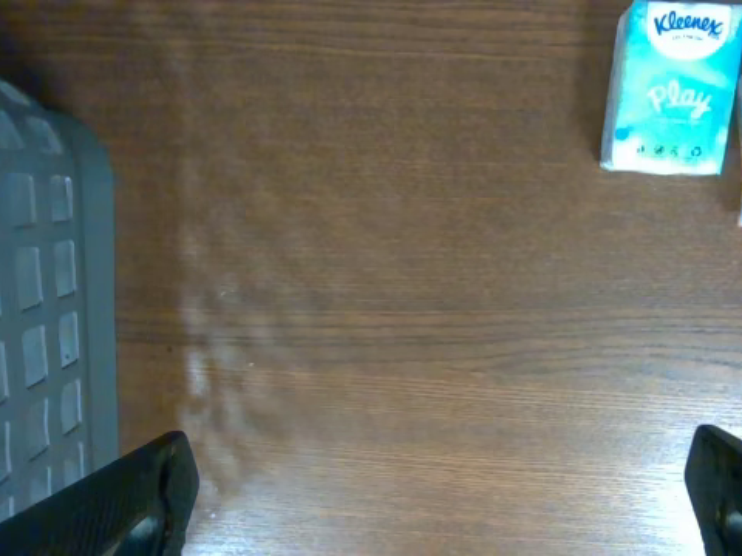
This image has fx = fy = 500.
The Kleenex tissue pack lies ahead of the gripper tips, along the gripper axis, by 0.180 meters.
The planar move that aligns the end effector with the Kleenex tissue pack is 0.106 meters to the right and 0.071 meters up.
